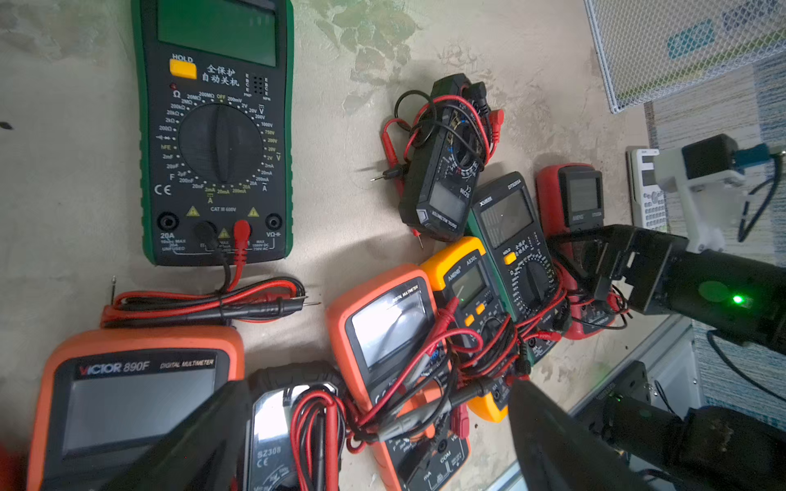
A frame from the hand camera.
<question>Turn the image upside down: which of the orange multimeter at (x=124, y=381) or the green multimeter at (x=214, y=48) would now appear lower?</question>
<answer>The green multimeter.</answer>
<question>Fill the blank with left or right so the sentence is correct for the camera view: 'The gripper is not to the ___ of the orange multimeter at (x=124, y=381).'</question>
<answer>Left.</answer>
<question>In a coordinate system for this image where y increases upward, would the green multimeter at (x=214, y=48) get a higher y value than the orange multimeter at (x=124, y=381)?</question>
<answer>Yes.</answer>
